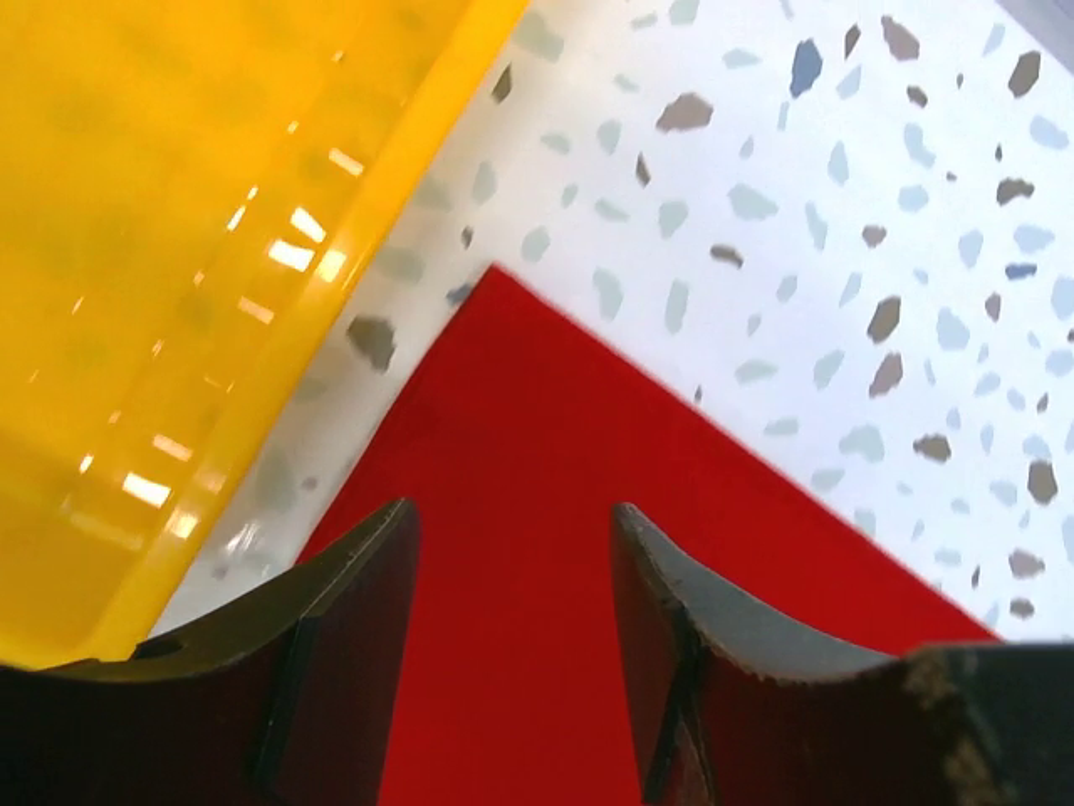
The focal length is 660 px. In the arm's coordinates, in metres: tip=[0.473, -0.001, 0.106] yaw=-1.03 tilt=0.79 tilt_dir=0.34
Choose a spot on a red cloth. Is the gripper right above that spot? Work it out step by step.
Red cloth: at (524, 429)
Spot straight below the gripper: (471, 460)
Offset right in the image: about 0.019 m
Offset up in the image: about 0.011 m
Image right, in the arm's axes = (cos(yaw), sin(yaw)) = (cos(-1.03), sin(-1.03)) = (0.515, -0.857)
Image up, in the arm's axes = (-sin(yaw), cos(yaw)) = (0.857, 0.515)
Move = offset right * image right + offset up * image up = 0.019 * (0.515, -0.857) + 0.011 * (0.857, 0.515) = (0.019, -0.011) m
Goal = tip + move = (0.473, -0.001) + (0.019, -0.011) = (0.492, -0.012) m
Length of the move = sqrt(0.019^2 + (-0.011)^2) = 0.022 m
Lined up (within 0.02 m)? 0.022 >= 0.02, so no
